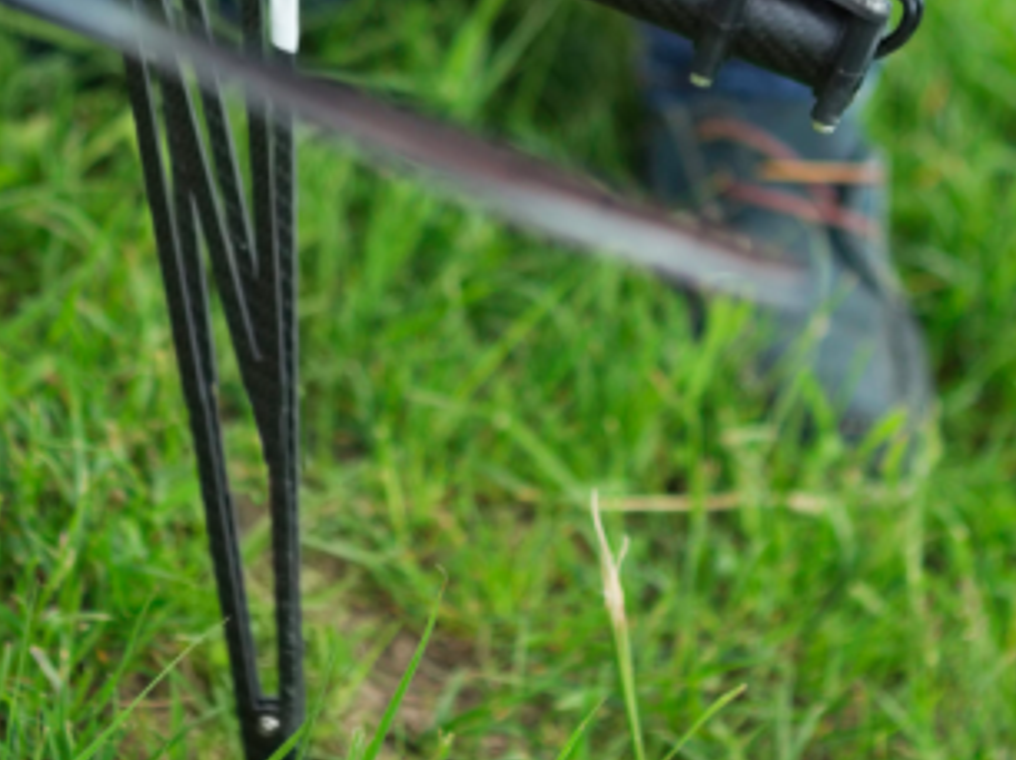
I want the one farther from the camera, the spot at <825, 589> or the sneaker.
The sneaker
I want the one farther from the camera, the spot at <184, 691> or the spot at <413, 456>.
The spot at <413, 456>
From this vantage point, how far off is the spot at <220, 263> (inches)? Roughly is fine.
20 inches
